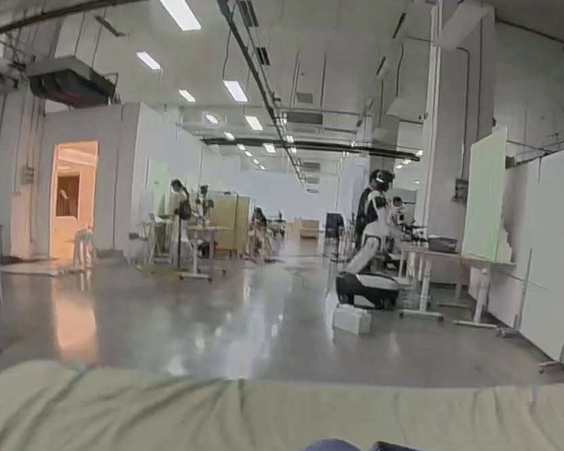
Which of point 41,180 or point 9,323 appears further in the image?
point 41,180

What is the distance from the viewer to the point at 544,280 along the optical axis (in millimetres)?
2804

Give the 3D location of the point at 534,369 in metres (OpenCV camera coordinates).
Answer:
(1.895, 1.014, 2.337)

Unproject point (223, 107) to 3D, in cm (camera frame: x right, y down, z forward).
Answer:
(-123.4, -244.2, 785.5)

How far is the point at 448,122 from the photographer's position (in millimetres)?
5762

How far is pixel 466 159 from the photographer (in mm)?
5698

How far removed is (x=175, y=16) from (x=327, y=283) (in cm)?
417.9

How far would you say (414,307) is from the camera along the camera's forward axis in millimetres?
4159

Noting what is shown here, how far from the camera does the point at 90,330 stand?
2.933m

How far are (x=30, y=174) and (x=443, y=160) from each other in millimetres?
7380

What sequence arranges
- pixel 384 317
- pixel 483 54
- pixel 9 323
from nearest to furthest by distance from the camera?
1. pixel 9 323
2. pixel 384 317
3. pixel 483 54

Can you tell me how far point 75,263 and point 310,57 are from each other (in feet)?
20.111

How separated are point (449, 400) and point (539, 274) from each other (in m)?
2.721

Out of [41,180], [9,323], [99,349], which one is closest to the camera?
[99,349]

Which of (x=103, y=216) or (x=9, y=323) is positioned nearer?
(x=9, y=323)

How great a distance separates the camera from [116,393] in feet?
2.783

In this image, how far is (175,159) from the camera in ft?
25.325

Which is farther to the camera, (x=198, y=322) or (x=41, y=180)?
(x=41, y=180)

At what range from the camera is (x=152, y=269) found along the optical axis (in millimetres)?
5948

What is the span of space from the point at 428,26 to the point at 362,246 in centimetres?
468.2

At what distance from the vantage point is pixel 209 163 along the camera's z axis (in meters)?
7.657

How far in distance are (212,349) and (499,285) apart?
315.3cm

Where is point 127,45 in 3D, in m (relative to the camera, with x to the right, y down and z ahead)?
(-3.198, -3.812, 7.265)
